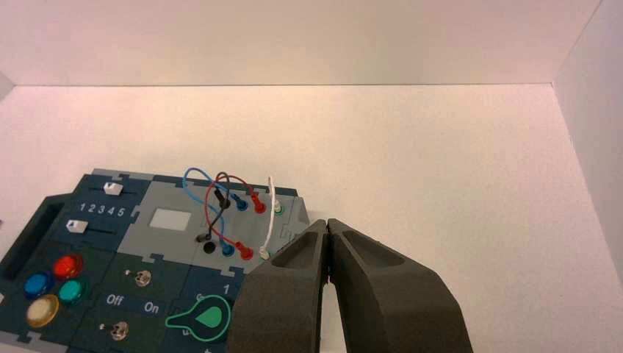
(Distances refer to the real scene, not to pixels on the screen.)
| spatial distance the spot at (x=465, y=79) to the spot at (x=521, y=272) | 12.0 inches |
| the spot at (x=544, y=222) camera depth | 14.6 inches |
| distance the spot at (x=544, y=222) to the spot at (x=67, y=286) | 21.6 inches |
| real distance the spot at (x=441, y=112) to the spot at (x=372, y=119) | 4.1 inches |
